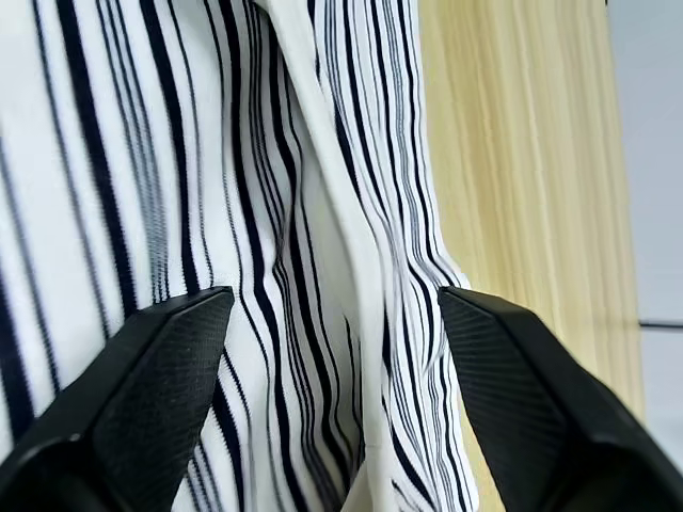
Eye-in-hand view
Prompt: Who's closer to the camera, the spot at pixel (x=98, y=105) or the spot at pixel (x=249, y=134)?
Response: spot at pixel (x=98, y=105)

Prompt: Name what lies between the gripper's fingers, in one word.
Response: Fabric

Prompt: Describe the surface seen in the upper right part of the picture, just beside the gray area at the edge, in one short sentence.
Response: It is a light wood-grain surface, like a tabletop.

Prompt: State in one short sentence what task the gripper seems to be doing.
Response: It seems to be grasping or arranging a piece of striped fabric, perhaps to fold it.

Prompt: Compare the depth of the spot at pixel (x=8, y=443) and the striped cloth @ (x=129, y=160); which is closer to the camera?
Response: spot at pixel (x=8, y=443)

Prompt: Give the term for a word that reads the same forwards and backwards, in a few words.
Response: A palindrome

